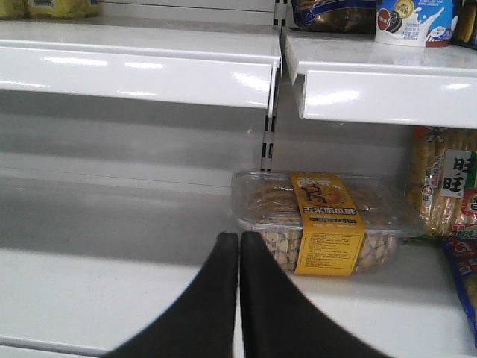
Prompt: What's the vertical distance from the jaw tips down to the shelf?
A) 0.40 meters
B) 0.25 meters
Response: B) 0.25 meters

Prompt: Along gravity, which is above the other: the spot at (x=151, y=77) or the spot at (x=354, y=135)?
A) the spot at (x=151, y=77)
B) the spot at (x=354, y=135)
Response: A) the spot at (x=151, y=77)

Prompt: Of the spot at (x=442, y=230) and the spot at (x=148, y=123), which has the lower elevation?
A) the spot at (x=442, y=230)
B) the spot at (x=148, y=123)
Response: A) the spot at (x=442, y=230)

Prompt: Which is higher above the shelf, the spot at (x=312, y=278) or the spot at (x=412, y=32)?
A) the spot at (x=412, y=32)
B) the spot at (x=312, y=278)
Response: A) the spot at (x=412, y=32)

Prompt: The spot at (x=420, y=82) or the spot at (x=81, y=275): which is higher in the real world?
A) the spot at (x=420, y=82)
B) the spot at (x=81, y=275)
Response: A) the spot at (x=420, y=82)

